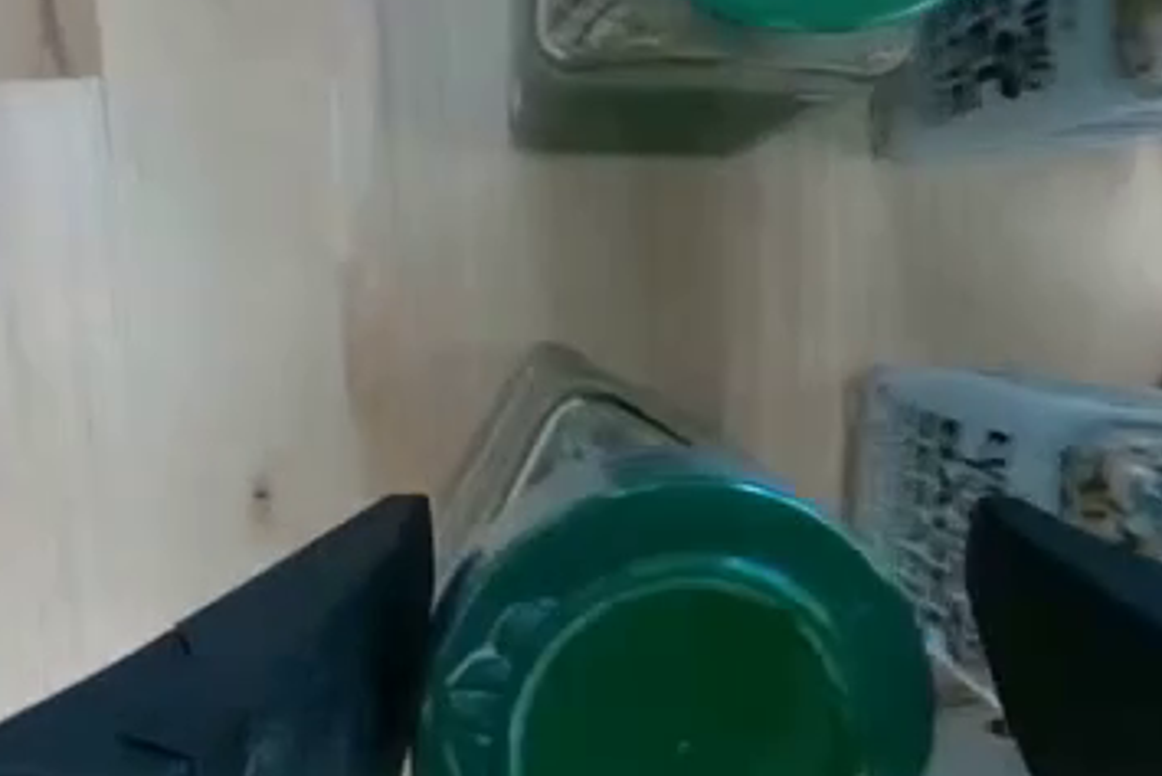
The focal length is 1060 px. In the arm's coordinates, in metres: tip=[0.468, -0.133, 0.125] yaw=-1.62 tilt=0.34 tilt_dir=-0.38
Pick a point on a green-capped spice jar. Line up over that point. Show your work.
Green-capped spice jar: pixel (679, 715)
Spot straight below the gripper: (708, 536)
Gap right in the image ≈ -0.008 m
Gap up in the image ≈ -0.008 m
Image right, in the arm's axes = (cos(yaw), sin(yaw)) = (cos(-1.62), sin(-1.62)) = (-0.049, -0.999)
Image up, in the arm's axes = (-sin(yaw), cos(yaw)) = (0.999, -0.049)
Move = gap right × image right + gap up × image up = -0.008 × (-0.049, -0.999) + (-0.008) × (0.999, -0.049) = (-0.008, 0.008) m
New position = tip + move = (0.468, -0.133) + (-0.008, 0.008) = (0.460, -0.125) m
Length of the move = √((-0.008)² + 0.008²) = 0.011 m
Already lined up (within 0.02 m)? 0.011 < 0.02, so yes
